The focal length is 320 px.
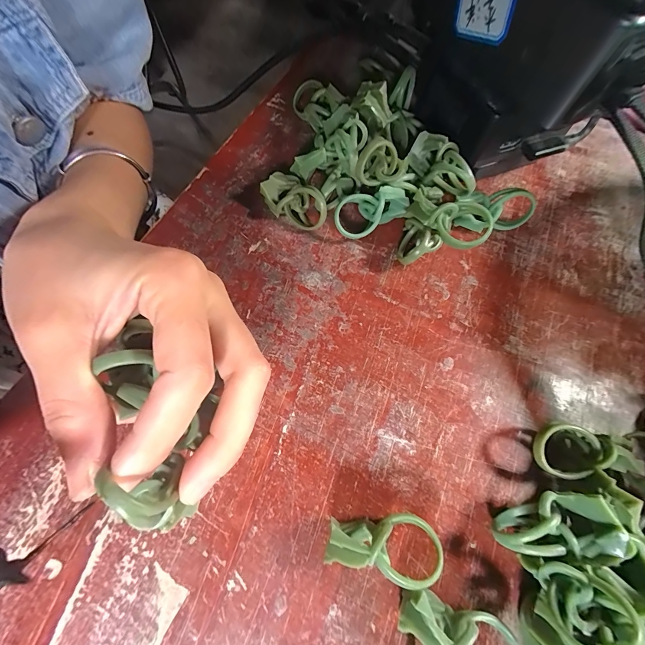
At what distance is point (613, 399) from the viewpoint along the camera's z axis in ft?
0.55

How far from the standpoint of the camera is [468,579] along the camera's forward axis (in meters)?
0.14

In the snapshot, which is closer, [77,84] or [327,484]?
[327,484]

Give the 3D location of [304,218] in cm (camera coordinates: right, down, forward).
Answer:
(-1.1, -6.5, 19.9)

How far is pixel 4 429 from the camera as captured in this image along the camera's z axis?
150 millimetres

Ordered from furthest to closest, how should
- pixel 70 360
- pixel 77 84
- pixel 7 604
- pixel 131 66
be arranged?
1. pixel 131 66
2. pixel 77 84
3. pixel 7 604
4. pixel 70 360

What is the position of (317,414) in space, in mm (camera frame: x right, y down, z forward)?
(-2, 46, 159)

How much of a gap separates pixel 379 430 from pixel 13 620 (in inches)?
6.55

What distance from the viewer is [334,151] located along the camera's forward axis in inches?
7.58

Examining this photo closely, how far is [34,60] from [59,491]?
21.4 centimetres

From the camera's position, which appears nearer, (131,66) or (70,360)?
(70,360)

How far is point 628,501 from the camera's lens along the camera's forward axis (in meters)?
0.12

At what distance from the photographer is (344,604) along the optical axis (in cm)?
13.2

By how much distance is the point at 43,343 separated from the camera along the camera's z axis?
3.98 inches

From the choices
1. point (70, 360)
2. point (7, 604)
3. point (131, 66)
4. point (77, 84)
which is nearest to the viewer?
point (70, 360)

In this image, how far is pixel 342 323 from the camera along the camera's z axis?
6.96 inches

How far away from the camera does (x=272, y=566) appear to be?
135 mm

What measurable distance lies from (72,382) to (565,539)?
0.19 metres

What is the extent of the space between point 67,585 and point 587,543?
20.6 cm

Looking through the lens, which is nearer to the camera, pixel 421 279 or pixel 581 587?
pixel 581 587

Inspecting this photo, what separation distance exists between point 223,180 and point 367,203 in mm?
97

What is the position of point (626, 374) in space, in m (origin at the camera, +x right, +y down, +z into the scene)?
(0.166, 0.028, 0.173)

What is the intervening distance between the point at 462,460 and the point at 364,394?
0.183 feet
